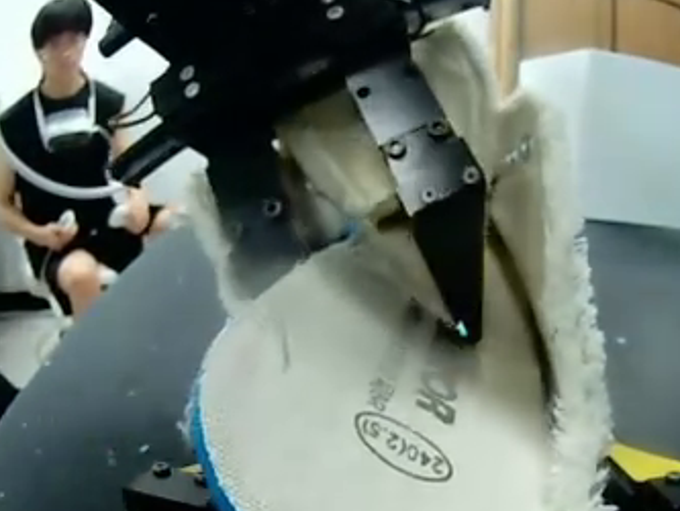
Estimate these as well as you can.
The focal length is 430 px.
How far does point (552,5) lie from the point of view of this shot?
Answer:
That's 114.2 centimeters.
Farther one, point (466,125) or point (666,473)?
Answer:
Point (466,125), I'd say.
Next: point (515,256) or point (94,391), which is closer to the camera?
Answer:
The closer one is point (515,256).
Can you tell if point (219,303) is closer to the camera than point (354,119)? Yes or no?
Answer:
no
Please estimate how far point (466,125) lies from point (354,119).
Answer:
It comes to 3.2 centimeters.
